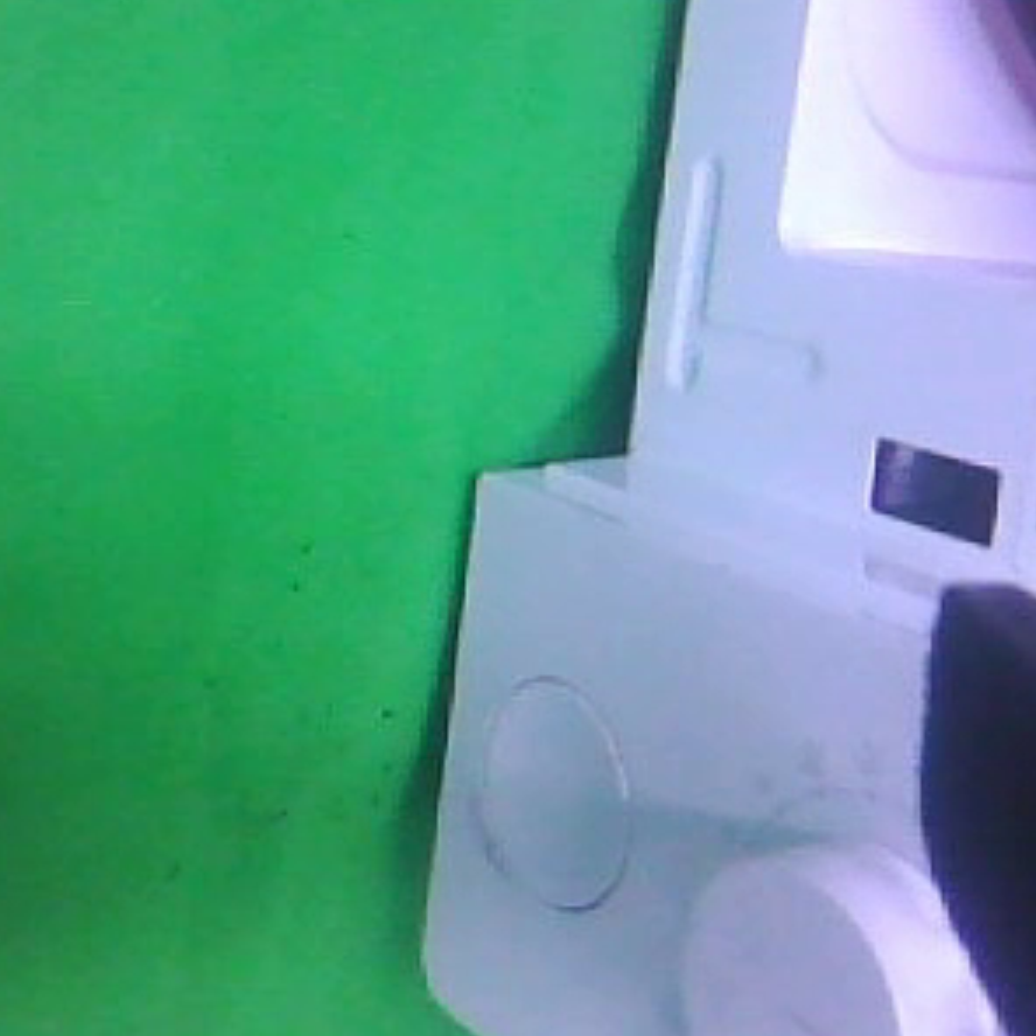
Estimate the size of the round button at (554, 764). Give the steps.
Actual span: about 3.5 cm
Opposite edges: (554, 680), (554, 908)
Apparent span = 908 - 680 = 228 px
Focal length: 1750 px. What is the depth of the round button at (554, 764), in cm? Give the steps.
Distance = focal length * actual span / apparent span = 1750 * 3.5 / 228 = 26.9 cm
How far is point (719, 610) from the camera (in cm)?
25.8
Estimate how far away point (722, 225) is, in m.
0.296
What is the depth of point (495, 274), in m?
0.321
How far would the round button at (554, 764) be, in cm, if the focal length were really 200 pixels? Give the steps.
Distance = focal length * actual span / apparent span = 200 * 3.5 / 228 = 3.1 cm
